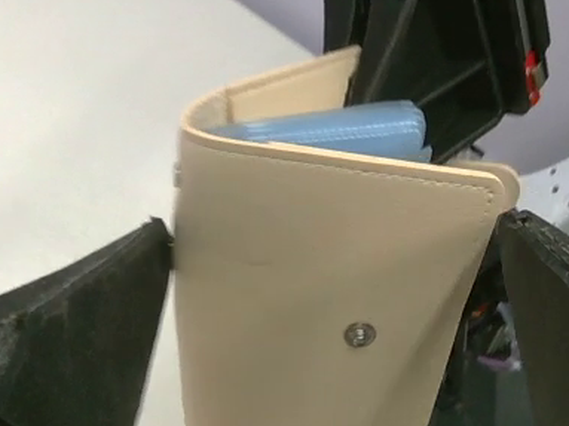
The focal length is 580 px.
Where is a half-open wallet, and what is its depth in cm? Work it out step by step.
Pixel: (330, 294)
Edge pixels: (175, 241), (478, 272)
Size in pixels = √((478 − 175)² + (272 − 241)²) = 305 px
Actual size ≈ 7.2 cm
Depth = focal length × actual size ÷ size in pixels = 580 × 7.2 ÷ 305 = 13.7 cm
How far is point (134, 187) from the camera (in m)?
0.481
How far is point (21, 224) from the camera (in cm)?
40.7
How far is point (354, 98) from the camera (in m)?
0.180
